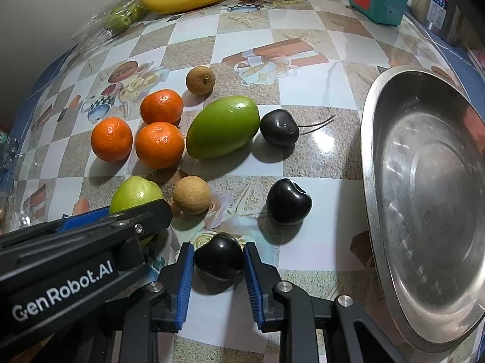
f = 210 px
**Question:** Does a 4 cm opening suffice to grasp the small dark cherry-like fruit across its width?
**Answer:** Yes

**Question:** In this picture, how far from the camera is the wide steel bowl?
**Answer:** 11.0 cm

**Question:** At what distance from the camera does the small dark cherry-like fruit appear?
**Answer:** 11.1 cm

